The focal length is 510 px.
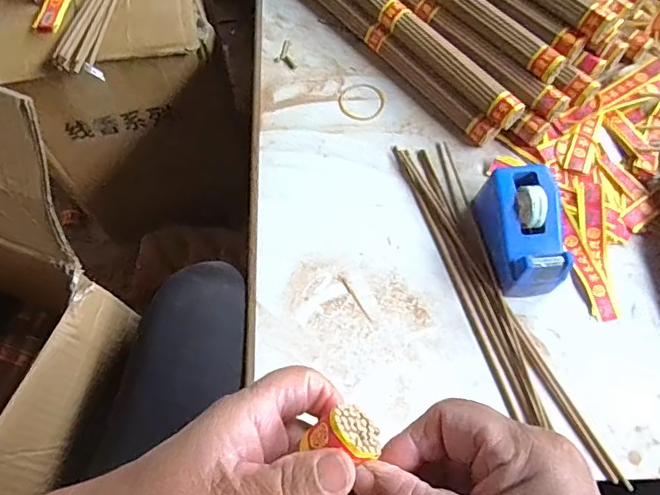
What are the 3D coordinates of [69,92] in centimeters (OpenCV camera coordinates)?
(-30.4, -18.1, 60.3)

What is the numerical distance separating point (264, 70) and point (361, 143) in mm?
130

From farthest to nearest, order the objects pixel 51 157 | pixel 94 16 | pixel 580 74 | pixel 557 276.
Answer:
1. pixel 51 157
2. pixel 94 16
3. pixel 580 74
4. pixel 557 276

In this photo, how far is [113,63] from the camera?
23.60 inches

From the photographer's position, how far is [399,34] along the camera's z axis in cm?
51.6

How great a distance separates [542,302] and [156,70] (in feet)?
1.65

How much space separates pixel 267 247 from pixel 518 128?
259 millimetres

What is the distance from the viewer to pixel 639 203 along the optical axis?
1.558 ft

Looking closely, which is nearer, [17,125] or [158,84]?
[17,125]

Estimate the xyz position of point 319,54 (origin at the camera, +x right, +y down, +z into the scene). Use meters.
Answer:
(-0.011, -0.200, 0.542)

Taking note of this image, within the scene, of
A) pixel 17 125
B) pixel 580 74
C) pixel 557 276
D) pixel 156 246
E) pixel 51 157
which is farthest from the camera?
pixel 156 246

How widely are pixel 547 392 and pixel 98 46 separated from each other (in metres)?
0.56

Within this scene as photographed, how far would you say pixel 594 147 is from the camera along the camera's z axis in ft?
1.62

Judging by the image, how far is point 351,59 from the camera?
0.54 metres

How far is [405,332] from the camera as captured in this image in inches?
16.50

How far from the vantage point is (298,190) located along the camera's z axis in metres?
0.47

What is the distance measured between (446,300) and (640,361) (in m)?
0.16

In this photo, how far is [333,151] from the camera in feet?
1.62

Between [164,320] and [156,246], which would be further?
[156,246]

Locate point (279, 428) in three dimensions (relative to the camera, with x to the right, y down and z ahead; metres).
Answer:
(-0.022, 0.079, 0.221)

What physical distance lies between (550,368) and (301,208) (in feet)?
0.81

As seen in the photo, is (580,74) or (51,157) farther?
(51,157)

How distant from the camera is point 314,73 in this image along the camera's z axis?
0.53m
